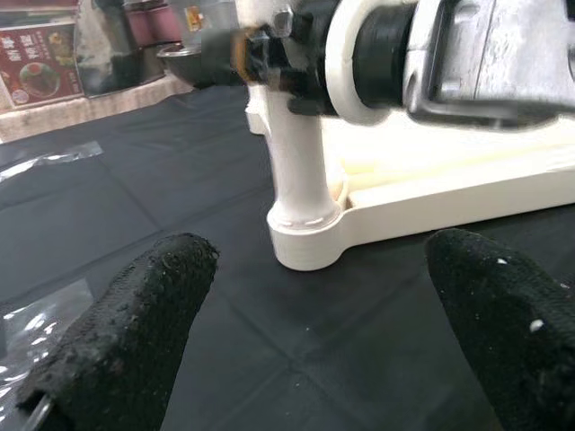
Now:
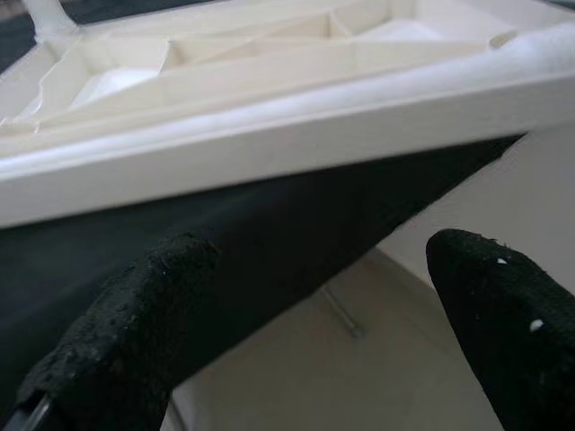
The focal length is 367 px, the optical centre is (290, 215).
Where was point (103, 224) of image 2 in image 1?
hidden
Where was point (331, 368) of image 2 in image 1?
out of view
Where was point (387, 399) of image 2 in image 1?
out of view
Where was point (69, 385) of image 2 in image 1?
on the gripper
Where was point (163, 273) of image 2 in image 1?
on the gripper
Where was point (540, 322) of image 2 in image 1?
on the gripper
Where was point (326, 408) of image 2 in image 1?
out of view
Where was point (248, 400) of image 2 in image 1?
out of view
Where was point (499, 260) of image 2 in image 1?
on the gripper
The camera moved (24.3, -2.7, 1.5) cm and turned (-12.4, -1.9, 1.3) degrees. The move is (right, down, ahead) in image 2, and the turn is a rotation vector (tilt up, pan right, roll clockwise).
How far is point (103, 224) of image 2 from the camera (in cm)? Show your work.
Same point in image 1: hidden, so can't triangulate
Depth by eye: about 20.5 cm
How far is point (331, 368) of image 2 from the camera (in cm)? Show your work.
Same point in image 1: out of view, so can't triangulate
Depth by eye: about 81.9 cm
